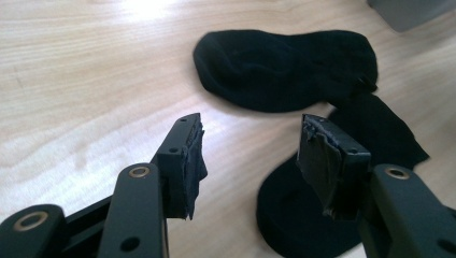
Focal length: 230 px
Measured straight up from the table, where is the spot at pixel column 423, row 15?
About 2.8 cm.
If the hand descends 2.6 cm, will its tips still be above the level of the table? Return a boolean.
True.
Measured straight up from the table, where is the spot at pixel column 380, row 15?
About 0.0 cm.
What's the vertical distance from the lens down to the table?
About 14.9 cm.
